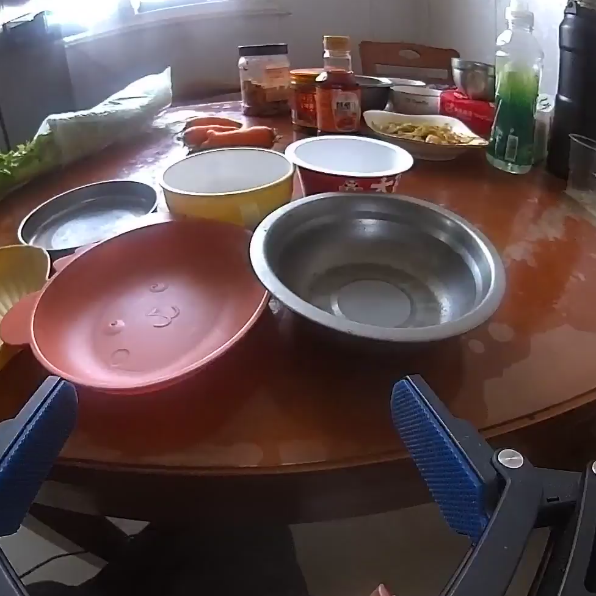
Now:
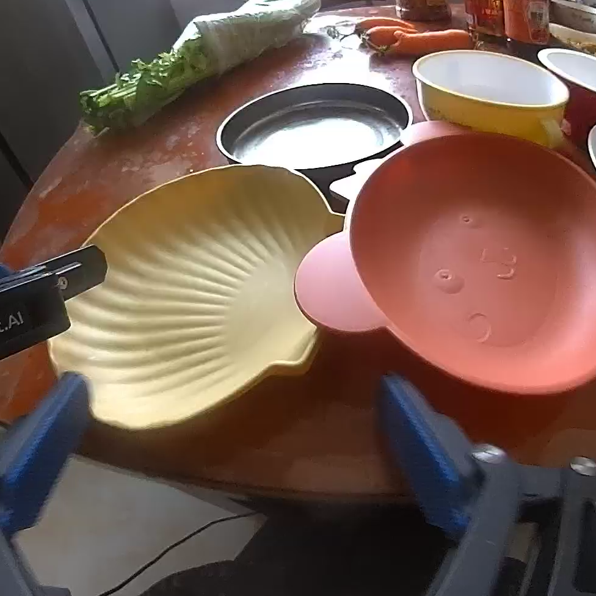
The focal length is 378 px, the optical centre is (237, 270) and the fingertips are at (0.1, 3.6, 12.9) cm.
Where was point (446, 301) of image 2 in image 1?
[103, 340]
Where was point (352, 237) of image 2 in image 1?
[42, 298]
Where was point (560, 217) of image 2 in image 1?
[227, 280]
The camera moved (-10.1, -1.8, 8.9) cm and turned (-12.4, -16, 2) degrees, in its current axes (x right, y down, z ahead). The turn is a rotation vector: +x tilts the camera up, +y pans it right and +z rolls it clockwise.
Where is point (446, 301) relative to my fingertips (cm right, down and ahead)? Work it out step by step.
Match in image 1: (103, 340)
Lens distortion: too large to triangulate
Depth by eye: about 13.7 cm
Right of the camera: about 8.5 cm
Down from the camera: about 1.3 cm
Offset = (right, down, depth) - fingertips = (8.5, 1.3, 13.7) - (0.1, 3.6, 12.9) = (8.4, -2.3, 0.8) cm
Between the fingers? no
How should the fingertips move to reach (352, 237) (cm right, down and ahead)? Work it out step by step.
Match in image 1: (42, 298)
Lens distortion: too large to triangulate
Depth by eye: about 14.3 cm
Right of the camera: about 4.5 cm
Down from the camera: about -1.3 cm
Offset = (right, down, depth) - fingertips = (4.5, -1.3, 14.3) - (0.1, 3.6, 12.9) = (4.4, -4.9, 1.4) cm
Between the fingers? no
